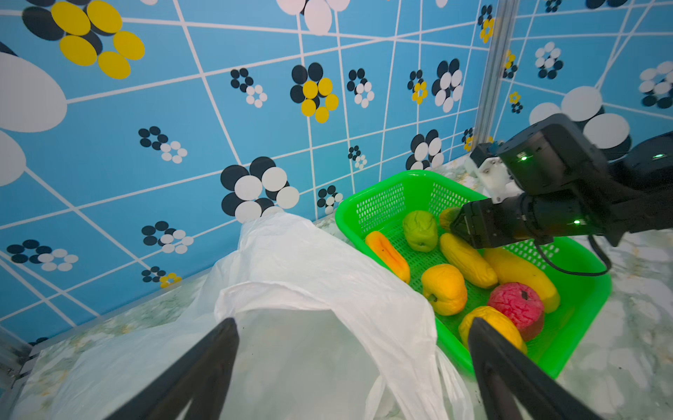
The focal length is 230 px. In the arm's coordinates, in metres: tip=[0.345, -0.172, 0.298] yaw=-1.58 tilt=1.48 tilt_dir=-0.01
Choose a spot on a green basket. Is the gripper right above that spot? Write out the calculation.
Green basket: pixel (377, 209)
Where the gripper would land: below the image
Gap right in the image ≈ 0.048 m
Gap up in the image ≈ 0.379 m
Image right, in the arm's axes = (cos(yaw), sin(yaw)) = (cos(-1.58), sin(-1.58)) = (-0.009, -1.000)
Image up, in the arm's axes = (-sin(yaw), cos(yaw)) = (1.000, -0.009)
Move = gap right × image right + gap up × image up = 0.048 × (-0.009, -1.000) + 0.379 × (1.000, -0.009) = (0.379, -0.051) m
New position = tip + move = (0.345, -0.172) + (0.379, -0.051) = (0.724, -0.223) m
Length of the move = √(0.379² + (-0.051)²) = 0.382 m
Lined up (within 0.02 m)? 0.382 ≥ 0.02, so no
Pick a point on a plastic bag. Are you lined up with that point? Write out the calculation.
Plastic bag: pixel (333, 355)
Where the gripper would land: below the image
Gap right in the image ≈ -0.049 m
Gap up in the image ≈ 0.128 m
Image right, in the arm's axes = (cos(yaw), sin(yaw)) = (cos(-1.58), sin(-1.58)) = (-0.009, -1.000)
Image up, in the arm's axes = (-sin(yaw), cos(yaw)) = (1.000, -0.009)
Move = gap right × image right + gap up × image up = -0.049 × (-0.009, -1.000) + 0.128 × (1.000, -0.009) = (0.128, 0.048) m
New position = tip + move = (0.345, -0.172) + (0.128, 0.048) = (0.473, -0.124) m
Length of the move = √(0.128² + 0.048²) = 0.137 m
Lined up (within 0.02 m)? 0.137 ≥ 0.02, so no
